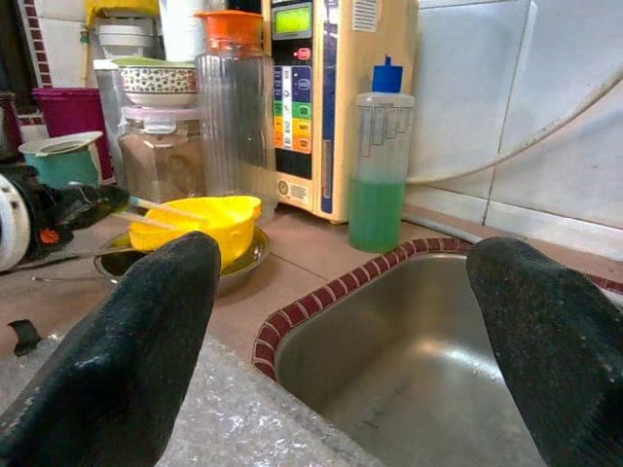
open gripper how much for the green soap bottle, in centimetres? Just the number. 5.6
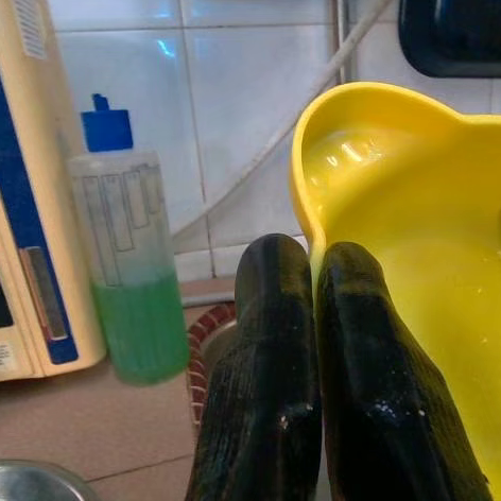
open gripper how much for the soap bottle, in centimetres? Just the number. 5.6
